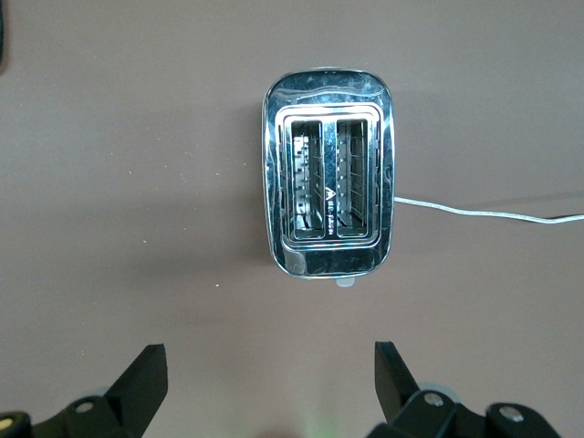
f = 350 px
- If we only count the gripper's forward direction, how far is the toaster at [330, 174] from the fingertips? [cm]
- 25.8 cm
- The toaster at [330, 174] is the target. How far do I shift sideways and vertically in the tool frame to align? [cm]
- 5.6 cm right, then 8.3 cm up
